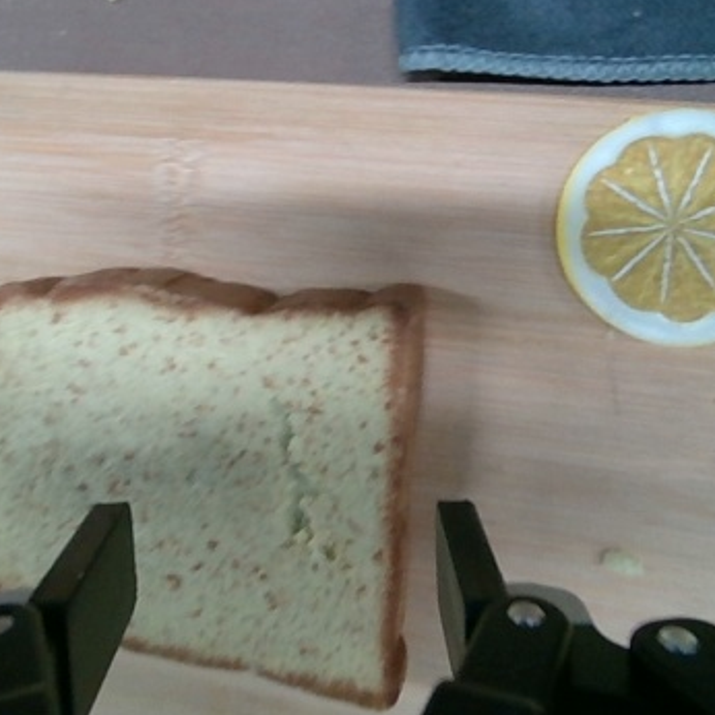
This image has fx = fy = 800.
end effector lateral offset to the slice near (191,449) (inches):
1.1 to the left
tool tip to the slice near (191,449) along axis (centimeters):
5.8
